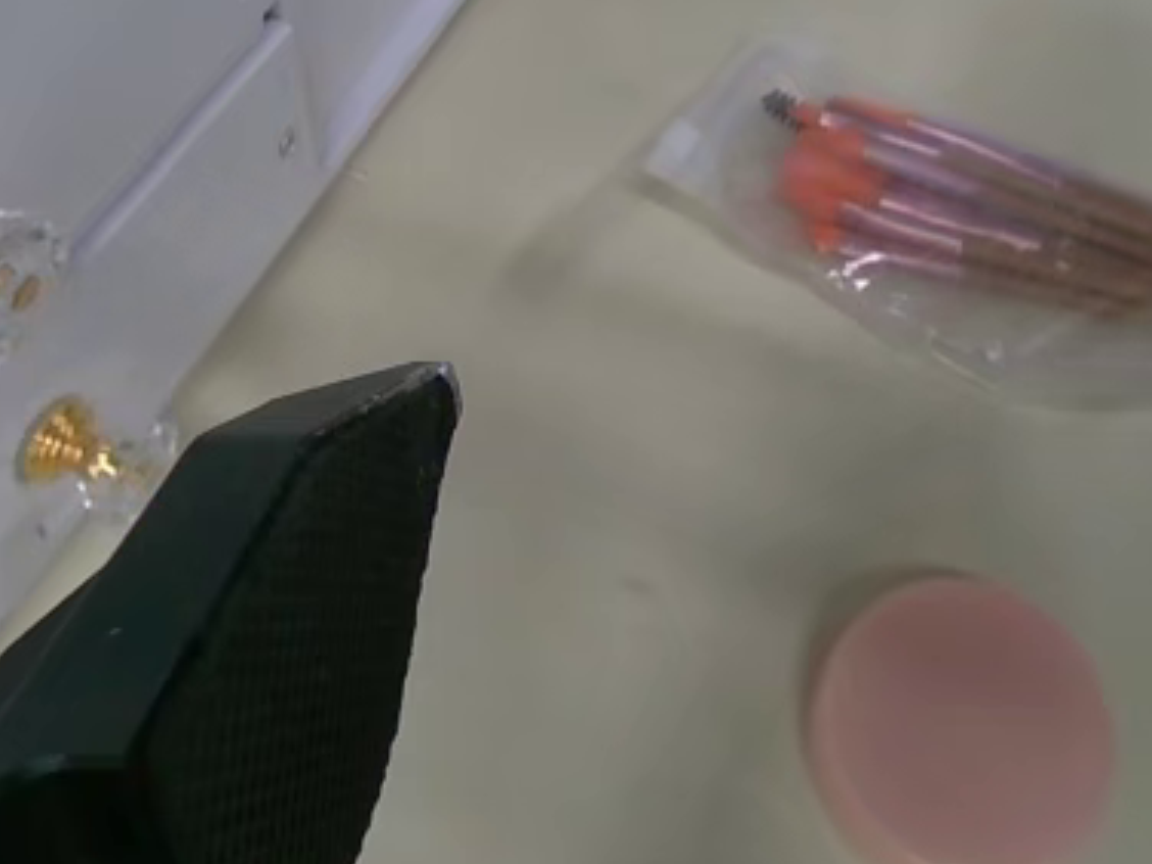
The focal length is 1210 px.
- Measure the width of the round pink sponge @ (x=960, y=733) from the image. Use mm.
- 55 mm.
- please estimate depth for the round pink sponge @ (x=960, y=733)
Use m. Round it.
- 0.22 m.
